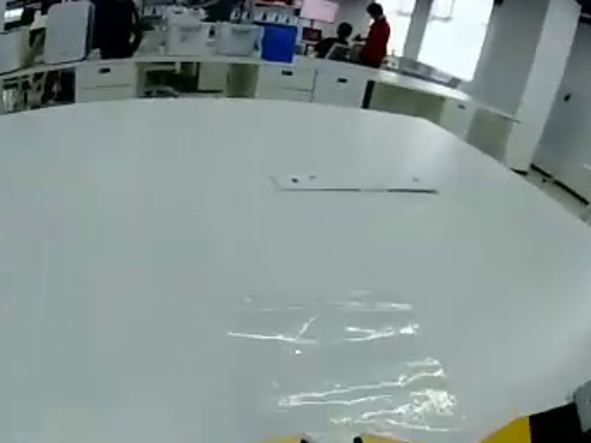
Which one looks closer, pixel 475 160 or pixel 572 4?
pixel 475 160

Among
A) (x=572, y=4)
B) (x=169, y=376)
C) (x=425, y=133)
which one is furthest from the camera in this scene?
(x=572, y=4)

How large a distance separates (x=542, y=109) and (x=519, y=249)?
4587 mm

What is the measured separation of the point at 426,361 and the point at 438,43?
665.7 cm

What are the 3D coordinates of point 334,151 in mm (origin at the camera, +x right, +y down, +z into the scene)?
(76, -140, 720)

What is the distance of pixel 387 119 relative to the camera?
1141 millimetres

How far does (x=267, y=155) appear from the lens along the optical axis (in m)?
0.648

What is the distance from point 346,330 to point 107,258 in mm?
249

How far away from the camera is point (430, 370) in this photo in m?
0.276

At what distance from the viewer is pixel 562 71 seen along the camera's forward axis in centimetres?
356.3

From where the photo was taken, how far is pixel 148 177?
0.508m

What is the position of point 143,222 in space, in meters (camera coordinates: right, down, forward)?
(-0.180, -0.003, 0.405)

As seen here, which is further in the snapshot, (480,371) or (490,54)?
(490,54)

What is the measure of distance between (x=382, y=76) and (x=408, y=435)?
3251 millimetres

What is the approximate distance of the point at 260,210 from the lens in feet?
1.541

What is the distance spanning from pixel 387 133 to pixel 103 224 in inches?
30.69

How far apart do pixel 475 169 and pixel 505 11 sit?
453.0cm

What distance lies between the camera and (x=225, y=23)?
2357mm

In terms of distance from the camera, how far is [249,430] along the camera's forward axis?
0.212m

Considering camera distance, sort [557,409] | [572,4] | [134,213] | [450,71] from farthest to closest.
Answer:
[450,71], [572,4], [134,213], [557,409]

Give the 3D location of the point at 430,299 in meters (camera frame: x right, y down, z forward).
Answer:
(0.143, 0.081, 0.362)

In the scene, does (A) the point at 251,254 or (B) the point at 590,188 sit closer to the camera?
(A) the point at 251,254

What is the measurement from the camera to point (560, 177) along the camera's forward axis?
4131mm
